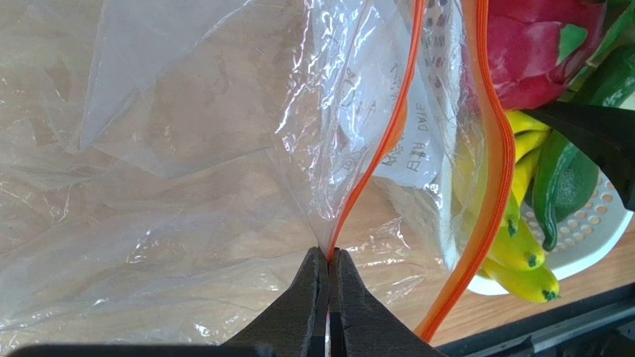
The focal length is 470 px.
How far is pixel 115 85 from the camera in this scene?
25.7 centimetres

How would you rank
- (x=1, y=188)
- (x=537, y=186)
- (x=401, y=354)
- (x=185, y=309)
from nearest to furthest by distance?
1. (x=401, y=354)
2. (x=1, y=188)
3. (x=185, y=309)
4. (x=537, y=186)

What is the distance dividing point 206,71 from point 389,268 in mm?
205

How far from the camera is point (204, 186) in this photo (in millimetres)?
291

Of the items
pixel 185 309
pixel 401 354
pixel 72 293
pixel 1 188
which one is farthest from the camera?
pixel 185 309

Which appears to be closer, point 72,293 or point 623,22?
point 72,293

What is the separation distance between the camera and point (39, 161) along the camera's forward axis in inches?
9.65

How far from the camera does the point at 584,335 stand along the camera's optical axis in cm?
55.9

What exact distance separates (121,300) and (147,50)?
0.146 meters

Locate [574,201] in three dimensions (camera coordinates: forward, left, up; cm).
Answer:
(39.0, -21.9, -2.0)

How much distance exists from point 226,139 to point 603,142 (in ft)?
0.712

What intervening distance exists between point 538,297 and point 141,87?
25.0 cm

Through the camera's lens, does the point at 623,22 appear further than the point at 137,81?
Yes

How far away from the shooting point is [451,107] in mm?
260

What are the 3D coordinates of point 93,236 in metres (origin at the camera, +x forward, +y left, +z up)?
(0.265, 0.126, -0.033)

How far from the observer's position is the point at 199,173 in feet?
0.945

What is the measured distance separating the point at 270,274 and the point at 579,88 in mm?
263

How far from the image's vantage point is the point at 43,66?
0.783 feet

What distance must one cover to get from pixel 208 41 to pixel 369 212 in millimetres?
163

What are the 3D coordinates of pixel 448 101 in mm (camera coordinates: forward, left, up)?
(259, -73, 42)

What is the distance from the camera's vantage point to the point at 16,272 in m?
0.249

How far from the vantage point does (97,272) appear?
0.883 feet

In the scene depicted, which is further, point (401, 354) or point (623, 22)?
point (623, 22)
